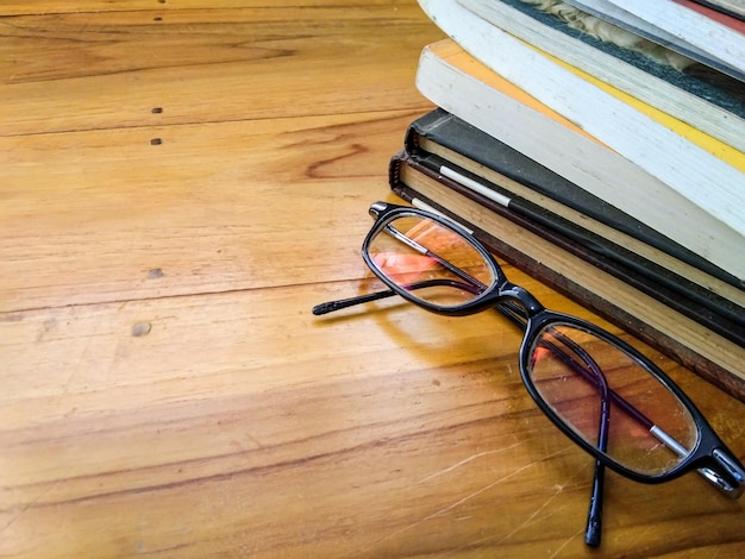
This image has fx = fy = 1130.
- Determine whether the eyeglass lens located at [625, 395] is located at a distance greater than 200 mm from the camera. Reply YES or NO.
- YES.
- Please determine how far apart the surface at [477, 243] and the eyeglass lens located at [625, 395] are. (in millimetres)
- 63 mm.
- What's the length of the vector from the black eyeglass frame located at [537, 320] to the surface at [16, 389]? (in millimetres)
- 140 mm.
- For this image, is the black eyeglass frame less than 540 mm away from the camera? Reply YES or NO.
- YES.
- What is the distance between the camera and the surface at [477, 243]? (in millimetres)
- 334 mm.
- How long would a straight line from the surface at [506, 177] to the surface at [317, 242] be? (in millimetres)
- 60 mm.
